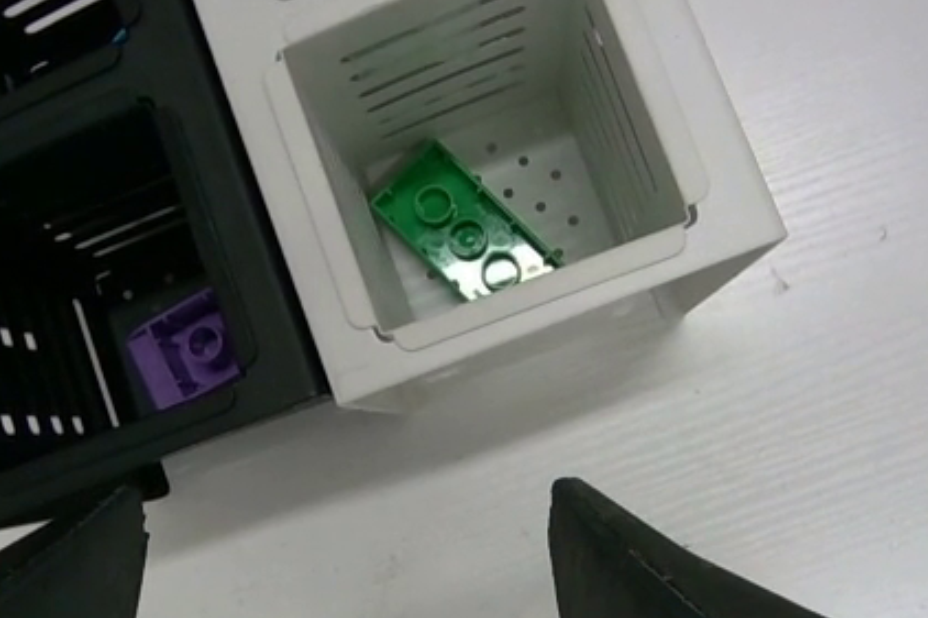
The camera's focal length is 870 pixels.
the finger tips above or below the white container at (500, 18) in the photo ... below
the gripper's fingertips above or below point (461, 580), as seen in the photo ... above
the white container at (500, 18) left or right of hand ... right
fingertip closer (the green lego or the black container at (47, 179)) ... the black container
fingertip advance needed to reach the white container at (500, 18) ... 14 centimetres
